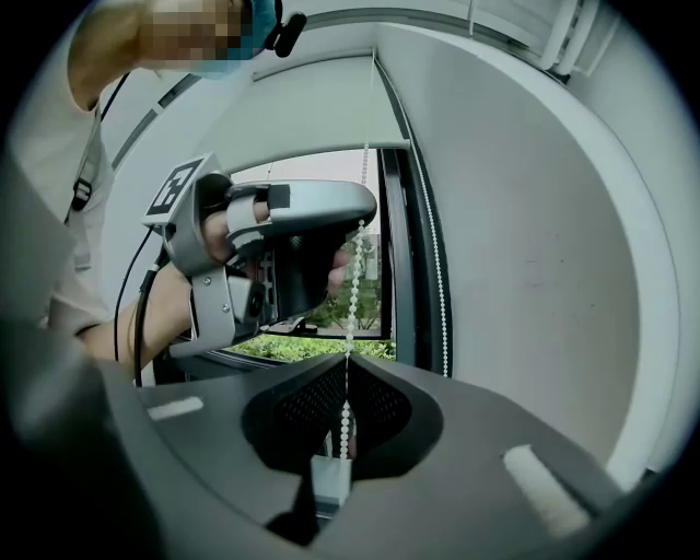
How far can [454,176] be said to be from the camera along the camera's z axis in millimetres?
193

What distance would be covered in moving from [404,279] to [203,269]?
273mm

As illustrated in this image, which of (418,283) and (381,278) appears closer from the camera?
(418,283)

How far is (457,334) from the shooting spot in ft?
0.681

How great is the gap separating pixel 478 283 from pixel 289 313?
20.6 cm

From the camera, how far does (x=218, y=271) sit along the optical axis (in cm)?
8.9

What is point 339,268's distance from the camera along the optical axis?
0.136 meters

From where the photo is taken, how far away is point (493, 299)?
138mm

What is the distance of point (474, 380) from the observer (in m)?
0.155

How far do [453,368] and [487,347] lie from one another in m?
0.091

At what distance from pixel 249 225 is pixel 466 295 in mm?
246

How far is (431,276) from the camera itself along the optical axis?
24.2cm

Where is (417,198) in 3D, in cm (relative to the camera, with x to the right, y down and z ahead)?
(12.2, -14.3, 27.3)

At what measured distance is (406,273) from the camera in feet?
0.933

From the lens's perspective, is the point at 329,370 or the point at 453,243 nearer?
the point at 329,370

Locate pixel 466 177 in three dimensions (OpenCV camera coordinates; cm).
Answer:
(14.6, -12.5, 16.5)

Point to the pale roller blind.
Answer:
(317, 109)

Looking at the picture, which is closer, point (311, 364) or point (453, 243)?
point (311, 364)
